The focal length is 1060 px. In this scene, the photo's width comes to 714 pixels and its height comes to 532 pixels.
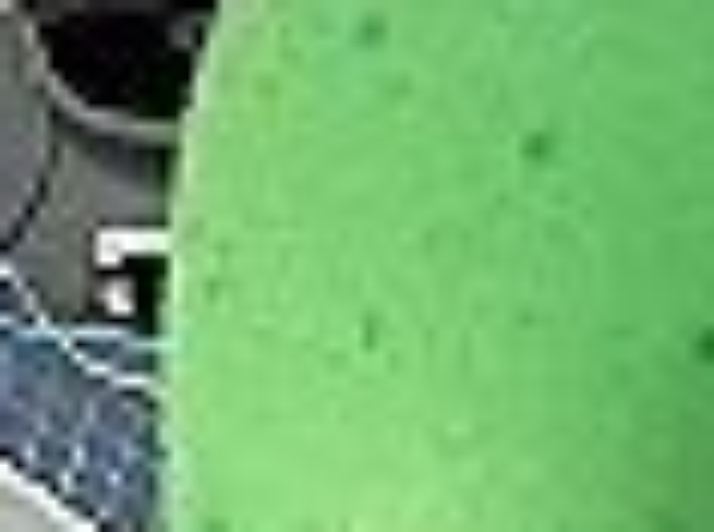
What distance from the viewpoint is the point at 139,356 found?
51.3 cm

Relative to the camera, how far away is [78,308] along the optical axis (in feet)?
1.738

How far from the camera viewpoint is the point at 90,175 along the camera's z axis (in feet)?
1.611

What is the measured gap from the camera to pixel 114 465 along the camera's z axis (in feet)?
3.462

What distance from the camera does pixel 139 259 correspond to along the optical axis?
0.492 m

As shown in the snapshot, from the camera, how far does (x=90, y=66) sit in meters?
0.450
